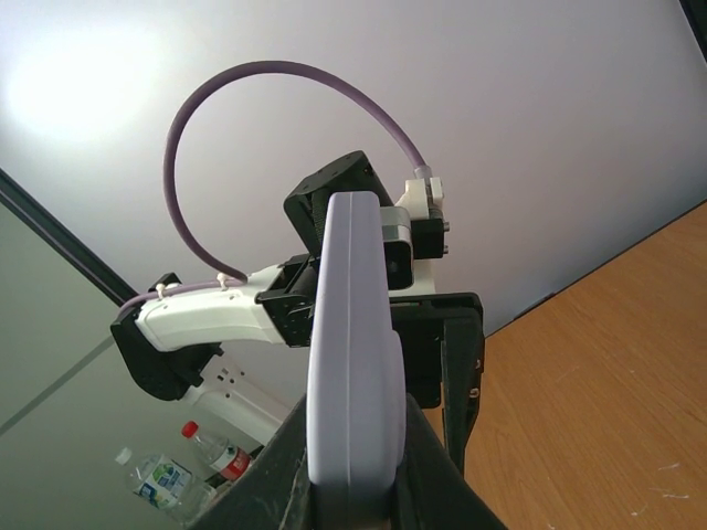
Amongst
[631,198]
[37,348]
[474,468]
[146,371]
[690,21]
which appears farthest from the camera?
[37,348]

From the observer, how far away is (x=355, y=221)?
95mm

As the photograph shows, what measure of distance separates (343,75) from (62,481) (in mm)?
1238

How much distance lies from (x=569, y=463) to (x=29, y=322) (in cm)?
106.4

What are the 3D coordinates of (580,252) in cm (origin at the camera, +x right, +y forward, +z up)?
(41.9, 79.1, 2.0)

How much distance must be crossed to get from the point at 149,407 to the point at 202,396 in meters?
0.646

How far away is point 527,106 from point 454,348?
60.0 centimetres

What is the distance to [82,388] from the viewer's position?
1.014 metres

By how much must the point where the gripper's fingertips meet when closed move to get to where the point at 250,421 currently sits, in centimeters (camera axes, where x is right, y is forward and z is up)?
(-12.6, 42.6, -15.9)

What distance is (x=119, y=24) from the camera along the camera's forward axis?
0.631 meters

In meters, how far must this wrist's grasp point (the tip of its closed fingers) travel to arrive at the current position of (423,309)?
0.154

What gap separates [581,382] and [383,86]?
516 millimetres

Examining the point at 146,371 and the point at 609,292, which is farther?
the point at 609,292

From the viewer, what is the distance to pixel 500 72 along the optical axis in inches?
26.39

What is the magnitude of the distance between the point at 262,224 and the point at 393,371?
0.721 metres

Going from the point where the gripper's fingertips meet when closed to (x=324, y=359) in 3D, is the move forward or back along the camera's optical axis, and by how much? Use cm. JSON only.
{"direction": "back", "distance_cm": 3.2}

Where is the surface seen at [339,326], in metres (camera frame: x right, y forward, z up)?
(-0.002, 0.068, -0.010)

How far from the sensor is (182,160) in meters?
0.713

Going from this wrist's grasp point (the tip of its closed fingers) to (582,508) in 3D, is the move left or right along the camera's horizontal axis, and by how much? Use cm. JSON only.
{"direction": "right", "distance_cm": 24.3}

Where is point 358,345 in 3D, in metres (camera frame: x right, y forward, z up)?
(0.001, 0.064, -0.012)

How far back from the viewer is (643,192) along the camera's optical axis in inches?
29.46

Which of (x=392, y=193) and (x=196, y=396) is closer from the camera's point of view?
(x=196, y=396)

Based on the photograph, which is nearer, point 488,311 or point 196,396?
point 196,396

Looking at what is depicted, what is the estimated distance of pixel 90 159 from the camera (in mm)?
709

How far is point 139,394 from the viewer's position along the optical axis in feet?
3.345

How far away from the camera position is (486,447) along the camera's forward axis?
59.4 cm

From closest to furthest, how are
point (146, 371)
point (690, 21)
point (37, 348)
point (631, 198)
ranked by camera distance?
point (146, 371), point (690, 21), point (631, 198), point (37, 348)
